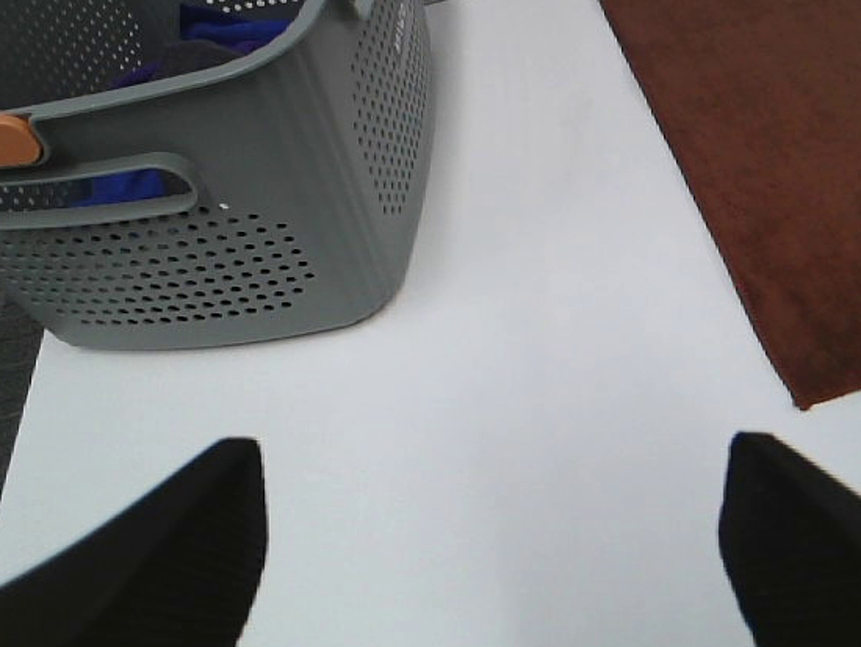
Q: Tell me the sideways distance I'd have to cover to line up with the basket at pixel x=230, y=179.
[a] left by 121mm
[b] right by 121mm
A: [a]
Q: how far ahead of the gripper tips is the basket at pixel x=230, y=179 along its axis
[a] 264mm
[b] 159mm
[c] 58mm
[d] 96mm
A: [a]
